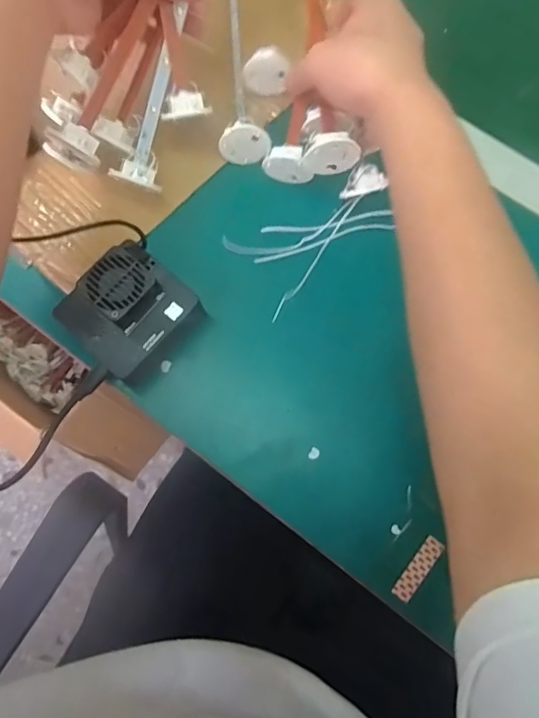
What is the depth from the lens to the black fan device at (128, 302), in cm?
33.7
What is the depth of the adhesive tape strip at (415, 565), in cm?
32.2
